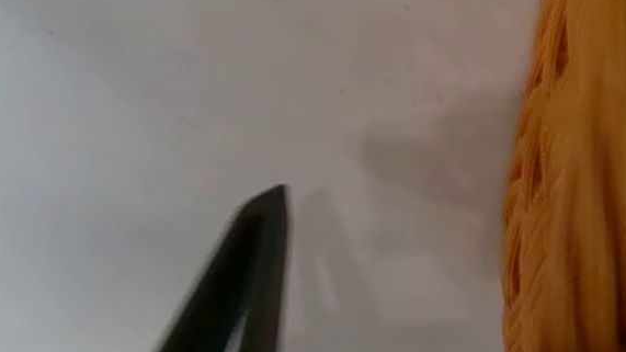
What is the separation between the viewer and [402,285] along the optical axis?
17.4 centimetres

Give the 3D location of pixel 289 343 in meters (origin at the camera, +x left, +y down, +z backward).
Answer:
(0.005, 0.043, -0.178)

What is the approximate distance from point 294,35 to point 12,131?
58 millimetres

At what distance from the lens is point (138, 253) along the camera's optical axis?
16.1cm

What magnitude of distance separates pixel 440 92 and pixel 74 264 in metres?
0.089

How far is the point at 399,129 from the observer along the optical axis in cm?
15.6

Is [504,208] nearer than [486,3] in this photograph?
No

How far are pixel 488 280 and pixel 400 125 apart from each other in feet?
0.165

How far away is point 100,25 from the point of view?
0.139 meters

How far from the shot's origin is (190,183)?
15.5cm

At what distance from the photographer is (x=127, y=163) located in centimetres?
15.2

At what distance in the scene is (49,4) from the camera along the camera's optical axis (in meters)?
0.137

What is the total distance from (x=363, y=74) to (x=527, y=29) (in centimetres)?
3.6

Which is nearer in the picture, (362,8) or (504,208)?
(362,8)

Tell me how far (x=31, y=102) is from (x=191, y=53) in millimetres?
32

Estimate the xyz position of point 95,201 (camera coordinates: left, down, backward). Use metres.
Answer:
(0.045, 0.006, -0.155)

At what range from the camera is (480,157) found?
161 mm

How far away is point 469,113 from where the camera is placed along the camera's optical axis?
0.511 feet

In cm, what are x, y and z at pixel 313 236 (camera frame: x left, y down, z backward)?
(-0.1, 1.4, -16.5)
